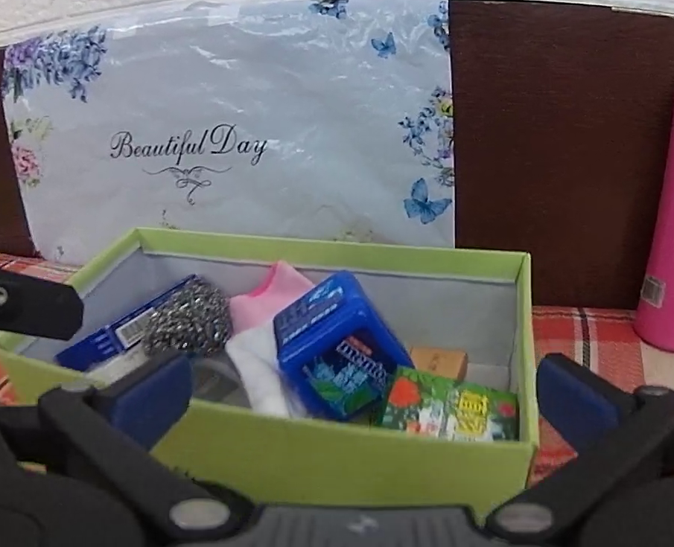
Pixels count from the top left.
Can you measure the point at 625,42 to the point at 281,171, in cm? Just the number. 29.7
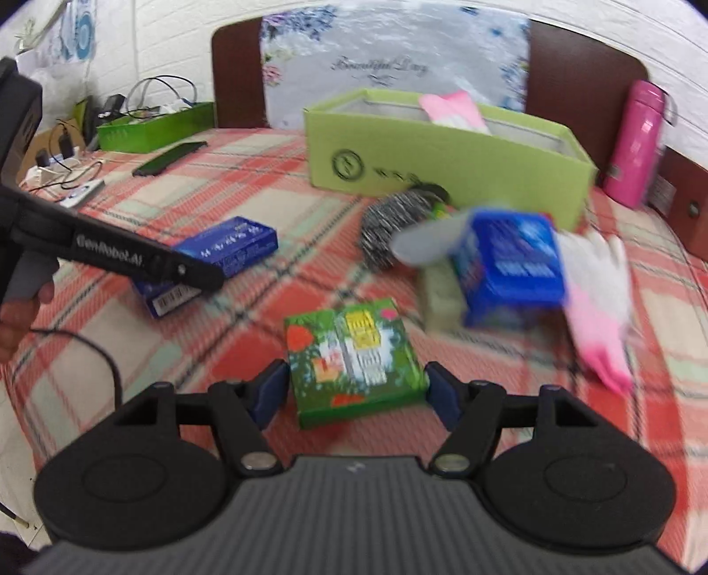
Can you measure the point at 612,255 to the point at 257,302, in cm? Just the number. 27.8
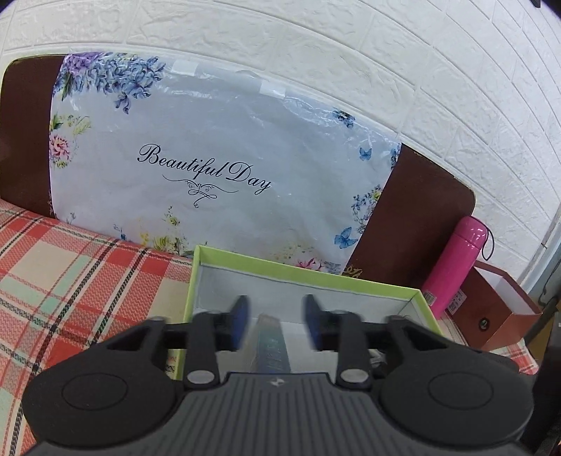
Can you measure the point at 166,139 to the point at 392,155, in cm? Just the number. 29.1
